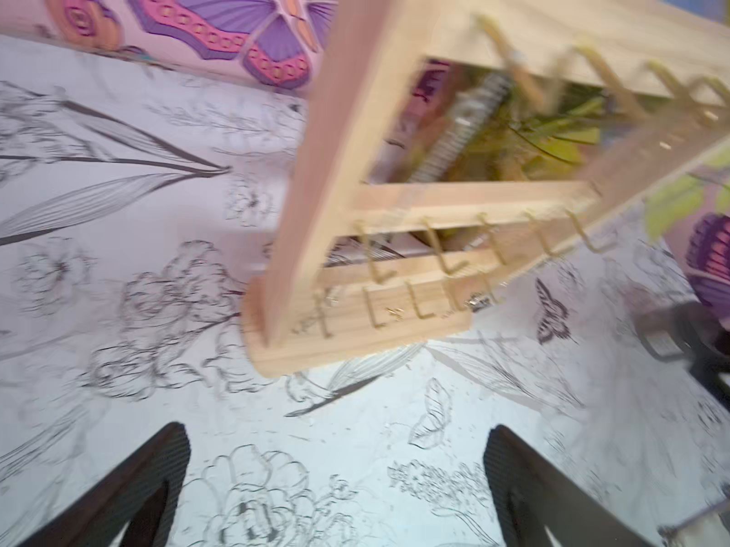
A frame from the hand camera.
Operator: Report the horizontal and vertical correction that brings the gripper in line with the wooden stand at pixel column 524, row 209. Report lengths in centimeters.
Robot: 11.4 to the right and 3.3 up
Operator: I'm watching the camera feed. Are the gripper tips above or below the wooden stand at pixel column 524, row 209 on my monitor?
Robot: below
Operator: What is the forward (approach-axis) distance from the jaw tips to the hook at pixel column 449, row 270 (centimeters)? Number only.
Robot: 16.9
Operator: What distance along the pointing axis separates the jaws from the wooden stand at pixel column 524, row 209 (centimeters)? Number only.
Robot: 12.0
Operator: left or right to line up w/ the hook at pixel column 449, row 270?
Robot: right
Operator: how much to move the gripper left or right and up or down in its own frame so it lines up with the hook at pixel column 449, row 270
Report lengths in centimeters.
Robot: 9.4 to the right and 3.1 down
